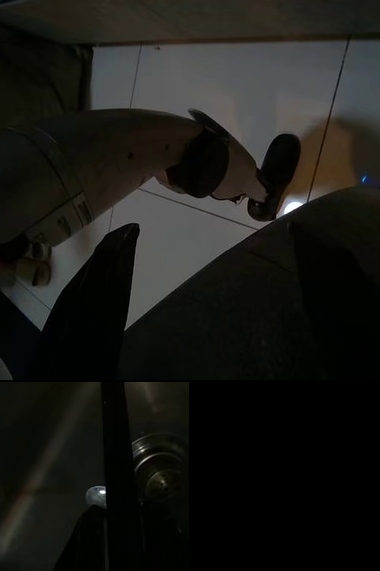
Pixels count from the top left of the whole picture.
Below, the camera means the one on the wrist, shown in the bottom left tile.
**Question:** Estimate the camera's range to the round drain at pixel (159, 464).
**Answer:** 374 millimeters

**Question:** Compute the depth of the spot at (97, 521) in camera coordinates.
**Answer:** 92 millimeters

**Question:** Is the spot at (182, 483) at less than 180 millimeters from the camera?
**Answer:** no

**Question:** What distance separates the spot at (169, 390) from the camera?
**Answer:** 417 millimeters

